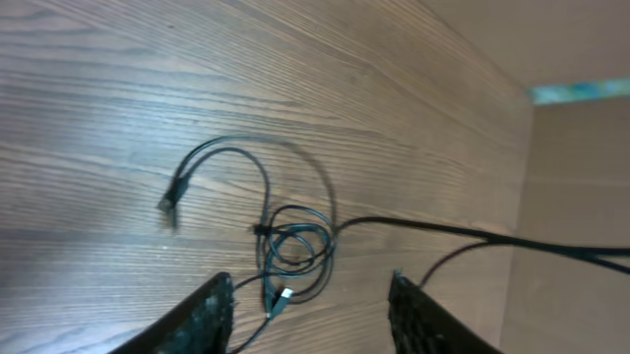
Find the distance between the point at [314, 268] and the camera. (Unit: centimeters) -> Roughly 47.1 centimeters.
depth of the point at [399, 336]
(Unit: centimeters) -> 8.6 centimeters.
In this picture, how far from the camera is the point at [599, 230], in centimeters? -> Its depth is about 75.0 centimeters.
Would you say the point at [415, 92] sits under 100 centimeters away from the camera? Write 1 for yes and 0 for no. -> 1
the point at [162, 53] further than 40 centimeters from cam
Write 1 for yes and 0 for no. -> 0
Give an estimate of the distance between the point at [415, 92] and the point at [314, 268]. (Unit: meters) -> Roughly 0.362 meters in a straight line.
